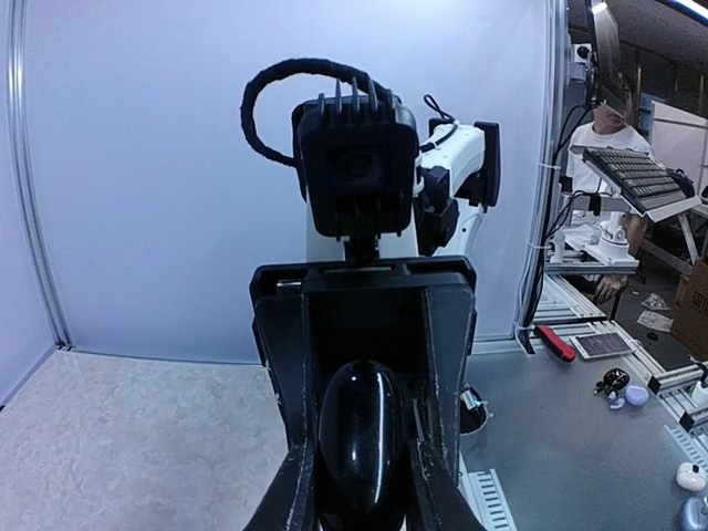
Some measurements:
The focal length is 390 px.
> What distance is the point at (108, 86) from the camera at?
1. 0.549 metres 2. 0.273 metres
1
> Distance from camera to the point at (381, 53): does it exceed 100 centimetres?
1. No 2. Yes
1
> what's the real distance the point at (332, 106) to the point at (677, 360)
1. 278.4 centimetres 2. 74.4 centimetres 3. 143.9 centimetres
1
